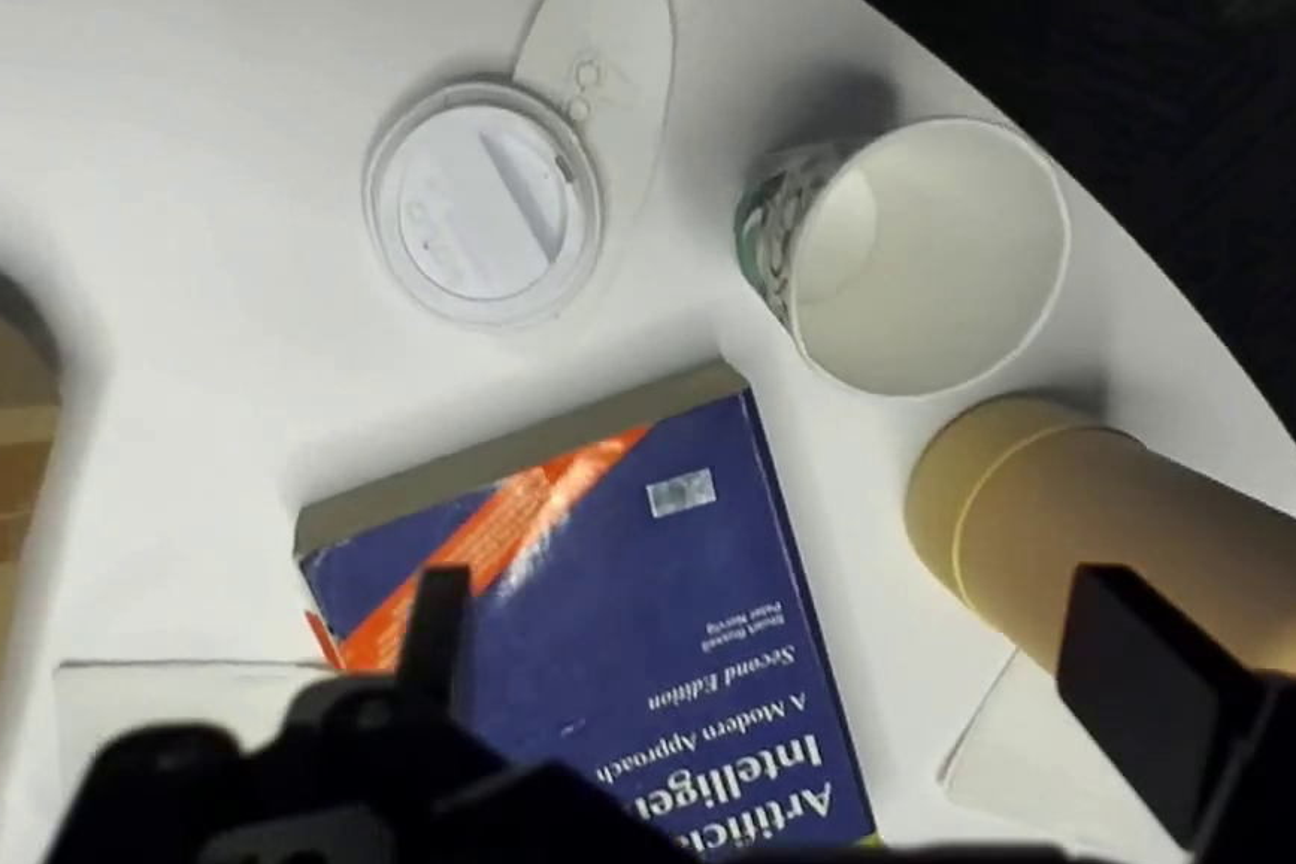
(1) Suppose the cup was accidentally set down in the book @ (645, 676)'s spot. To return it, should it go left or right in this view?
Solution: Right.
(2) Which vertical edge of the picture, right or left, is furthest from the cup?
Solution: Left.
